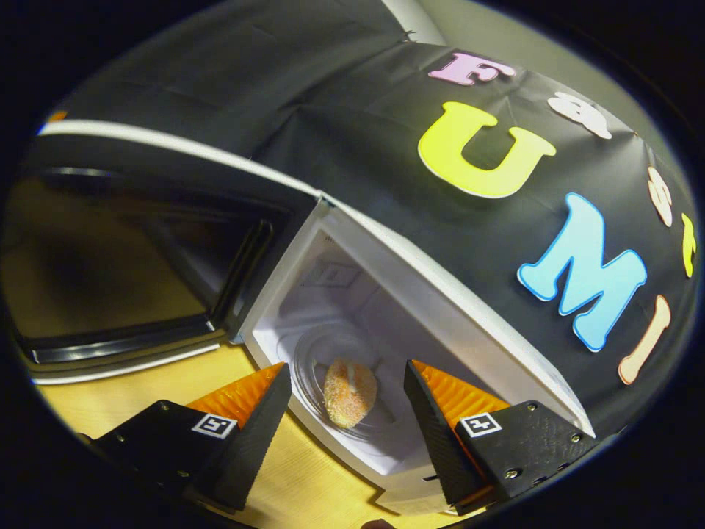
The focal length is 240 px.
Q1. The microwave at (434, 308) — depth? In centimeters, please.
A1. 15.2

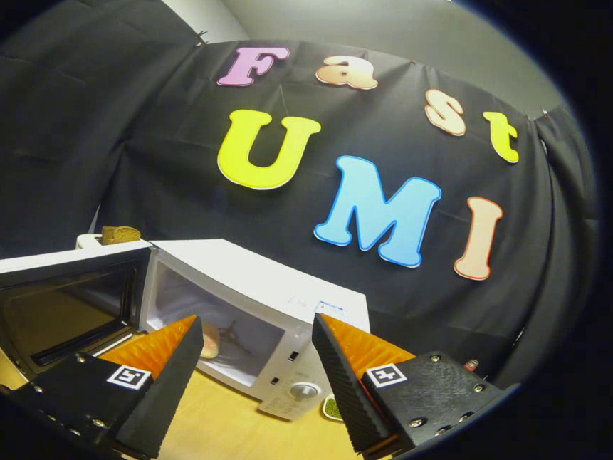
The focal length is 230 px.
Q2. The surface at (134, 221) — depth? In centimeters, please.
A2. 72.2

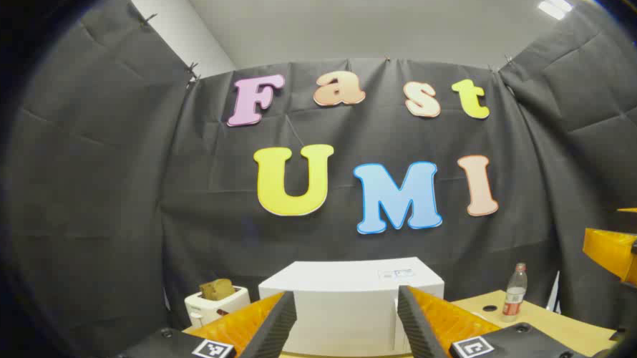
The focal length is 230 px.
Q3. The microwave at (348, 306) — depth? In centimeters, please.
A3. 42.9

